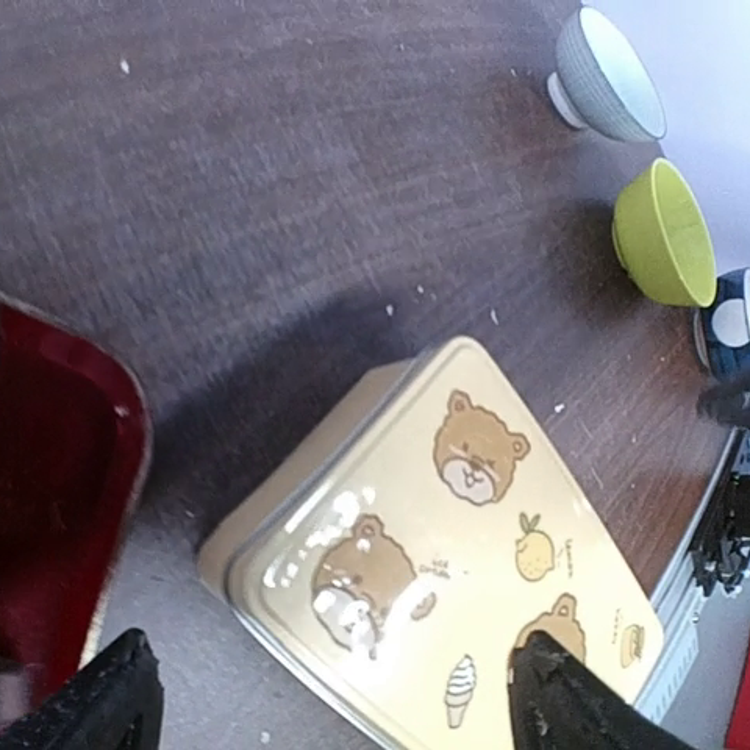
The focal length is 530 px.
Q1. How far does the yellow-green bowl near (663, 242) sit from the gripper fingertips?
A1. 32.2 cm away.

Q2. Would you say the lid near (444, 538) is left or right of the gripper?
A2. My answer: right.

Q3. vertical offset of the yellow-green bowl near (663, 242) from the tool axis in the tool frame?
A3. It's 5.6 cm up.

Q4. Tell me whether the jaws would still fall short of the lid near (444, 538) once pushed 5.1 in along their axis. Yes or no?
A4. No

